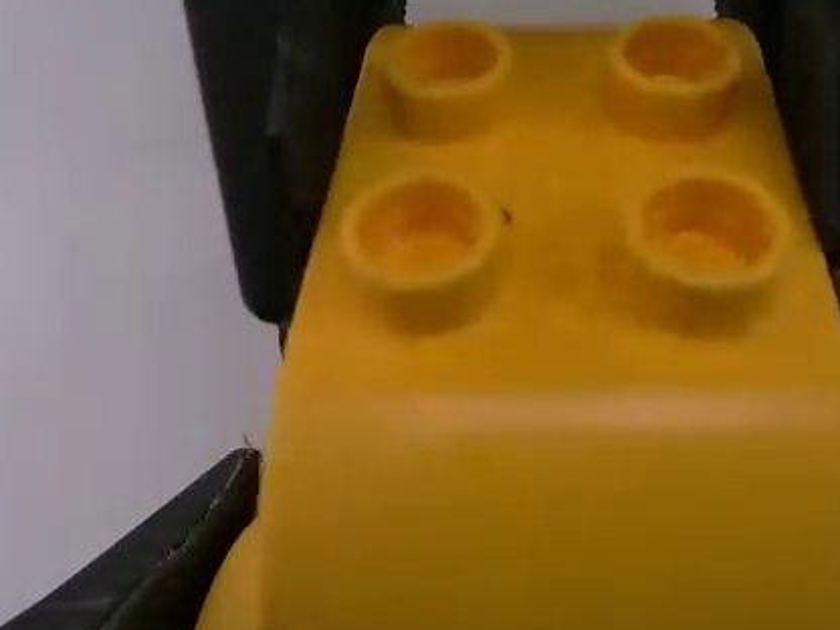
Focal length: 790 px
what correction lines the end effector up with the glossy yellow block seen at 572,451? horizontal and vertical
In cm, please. right 0.3, up 4.2
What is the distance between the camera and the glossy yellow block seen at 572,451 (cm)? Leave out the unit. 4.3
